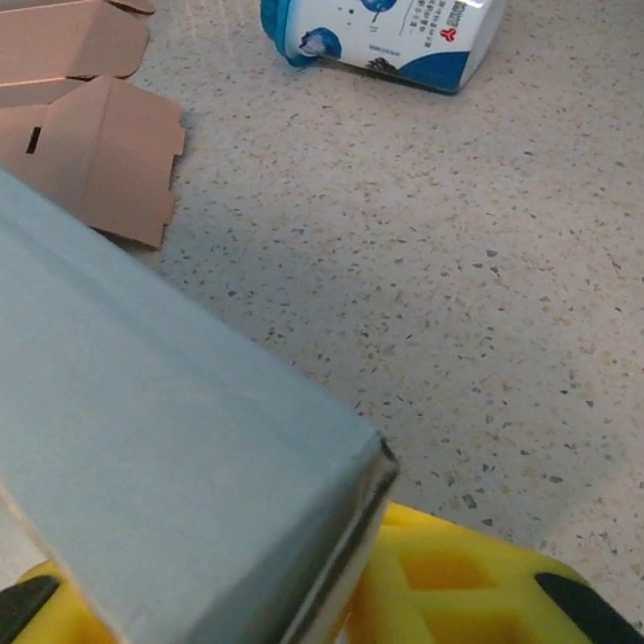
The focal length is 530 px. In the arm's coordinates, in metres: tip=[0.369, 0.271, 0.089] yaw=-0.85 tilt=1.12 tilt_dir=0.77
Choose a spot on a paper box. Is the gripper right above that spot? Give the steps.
Paper box: at (22, 79)
Where the gripper would land: (292, 522)
Offset right in the image ~ -0.169 m
Offset up in the image ~ 0.285 m
Image right, in the arm's axes = (cos(yaw), sin(yaw)) = (cos(-0.85), sin(-0.85)) = (0.660, -0.751)
Image up, in the arm's axes = (-sin(yaw), cos(yaw)) = (0.751, 0.660)
Move = offset right * image right + offset up * image up = -0.169 * (0.660, -0.751) + 0.285 * (0.751, 0.660) = (0.102, 0.315) m
New position = tip + move = (0.369, 0.271) + (0.102, 0.315) = (0.471, 0.586) m
Distance to move = sqrt(0.102**2 + 0.315**2) = 0.331 m
Lined up (within 0.02 m)? 0.331 >= 0.02, so no
